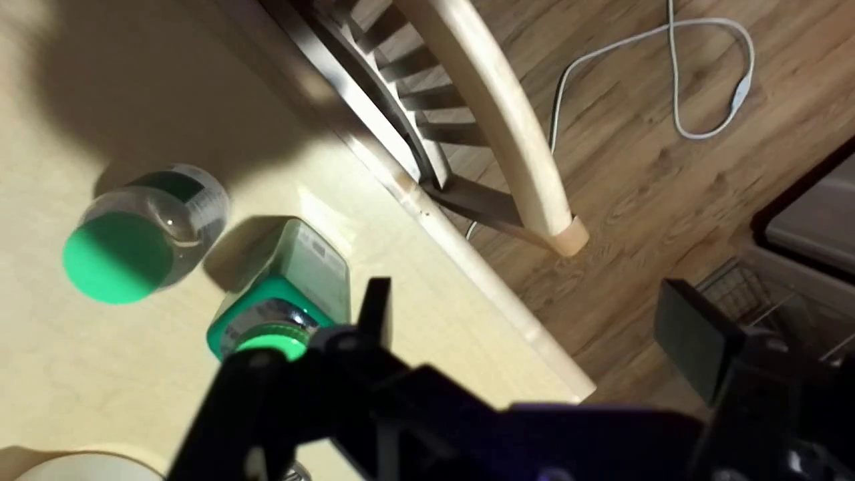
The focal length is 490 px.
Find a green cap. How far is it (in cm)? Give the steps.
Position in the image: (117, 252)
Edge pixels: (97, 218), (138, 300)
Span in pixels = √((138 − 97)² + (300 − 218)²) = 92 px
Actual span ≈ 5.8 cm
Depth = focal length × actual span ÷ span in pixels = 490 × 5.8 ÷ 92 = 30.9 cm
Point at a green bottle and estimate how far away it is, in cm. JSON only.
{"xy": [292, 299], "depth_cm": 34.7}
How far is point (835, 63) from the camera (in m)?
1.450
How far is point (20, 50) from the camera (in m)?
0.405
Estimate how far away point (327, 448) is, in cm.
59.1
